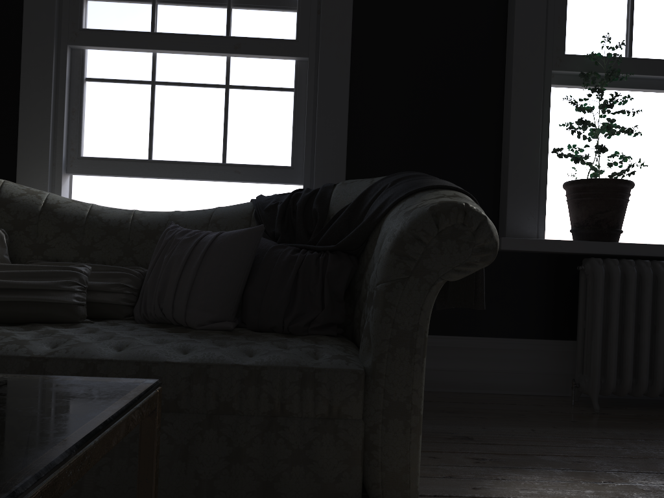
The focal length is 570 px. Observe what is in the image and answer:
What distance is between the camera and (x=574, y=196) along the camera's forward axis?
3.23 metres

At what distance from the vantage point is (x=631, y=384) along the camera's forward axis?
307 cm

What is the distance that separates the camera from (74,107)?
3304 millimetres

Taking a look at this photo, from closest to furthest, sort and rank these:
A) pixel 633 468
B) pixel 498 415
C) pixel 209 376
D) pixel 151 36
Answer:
pixel 209 376 → pixel 633 468 → pixel 498 415 → pixel 151 36

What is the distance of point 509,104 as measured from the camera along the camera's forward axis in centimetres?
332

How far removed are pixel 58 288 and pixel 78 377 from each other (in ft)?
5.30

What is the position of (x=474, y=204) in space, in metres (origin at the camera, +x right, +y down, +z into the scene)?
(0.48, -0.19, 1.93)

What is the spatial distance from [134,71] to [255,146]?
0.83 m

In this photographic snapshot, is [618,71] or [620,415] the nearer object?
[620,415]

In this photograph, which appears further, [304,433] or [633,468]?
[633,468]

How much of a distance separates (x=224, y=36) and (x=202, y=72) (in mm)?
238

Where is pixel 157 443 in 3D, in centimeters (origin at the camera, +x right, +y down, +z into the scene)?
(-25, 26, 81)

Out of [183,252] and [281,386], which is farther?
[183,252]

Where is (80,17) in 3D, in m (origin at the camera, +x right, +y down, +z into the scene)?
(-1.42, -1.37, 3.26)

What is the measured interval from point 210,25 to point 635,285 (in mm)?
2755

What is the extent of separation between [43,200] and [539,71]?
275 centimetres

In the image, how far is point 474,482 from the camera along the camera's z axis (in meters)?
1.98

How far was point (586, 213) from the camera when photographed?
3.18 meters

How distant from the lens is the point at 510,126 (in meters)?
3.30

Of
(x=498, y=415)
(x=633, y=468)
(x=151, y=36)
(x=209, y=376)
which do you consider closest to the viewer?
(x=209, y=376)

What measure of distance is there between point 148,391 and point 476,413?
245cm

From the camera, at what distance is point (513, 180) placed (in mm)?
3294

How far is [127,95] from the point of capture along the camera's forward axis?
3340 mm
